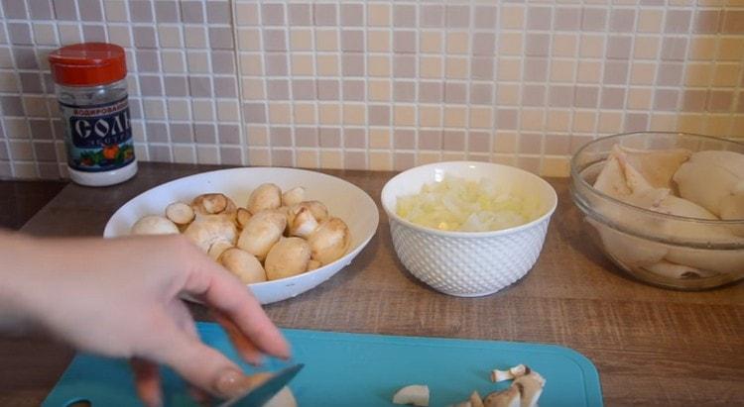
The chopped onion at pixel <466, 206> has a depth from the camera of 101 cm.
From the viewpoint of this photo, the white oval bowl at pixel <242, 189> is 110 cm away.
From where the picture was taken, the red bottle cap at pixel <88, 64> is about 107 cm away.
